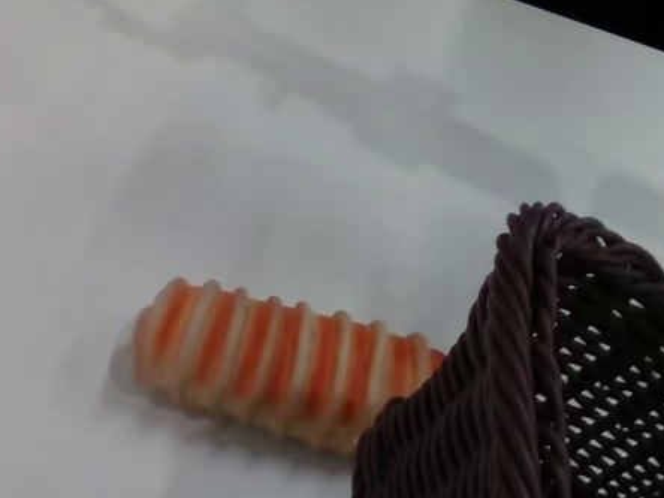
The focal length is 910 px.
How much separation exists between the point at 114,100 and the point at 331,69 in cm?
14.5

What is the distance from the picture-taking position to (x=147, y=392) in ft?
1.216

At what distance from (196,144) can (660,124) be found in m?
0.339

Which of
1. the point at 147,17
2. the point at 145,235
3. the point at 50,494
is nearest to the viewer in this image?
the point at 50,494

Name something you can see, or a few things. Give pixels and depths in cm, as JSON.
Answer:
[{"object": "bread", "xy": [277, 359], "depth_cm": 35.4}]

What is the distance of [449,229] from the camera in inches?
19.90

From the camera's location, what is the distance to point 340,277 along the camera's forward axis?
0.454 m

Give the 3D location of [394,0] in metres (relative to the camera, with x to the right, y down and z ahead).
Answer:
(0.043, -0.174, 0.654)

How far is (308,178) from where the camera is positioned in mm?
498

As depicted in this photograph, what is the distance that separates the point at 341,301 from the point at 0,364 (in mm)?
162

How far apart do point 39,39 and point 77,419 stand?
0.823 feet

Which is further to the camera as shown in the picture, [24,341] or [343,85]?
[343,85]

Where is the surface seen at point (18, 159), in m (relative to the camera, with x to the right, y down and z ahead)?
(-0.153, -0.044, 0.442)

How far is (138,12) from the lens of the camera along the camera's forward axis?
0.556 metres

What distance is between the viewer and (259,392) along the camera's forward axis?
0.351 meters

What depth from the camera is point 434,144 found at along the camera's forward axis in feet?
1.816

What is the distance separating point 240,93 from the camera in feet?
1.741
